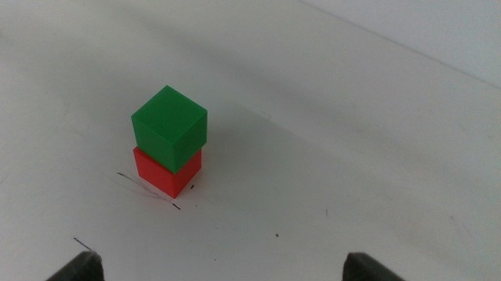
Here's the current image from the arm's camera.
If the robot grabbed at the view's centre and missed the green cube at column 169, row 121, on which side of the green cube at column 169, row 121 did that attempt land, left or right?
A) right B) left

A

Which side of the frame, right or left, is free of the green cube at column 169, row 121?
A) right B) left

A

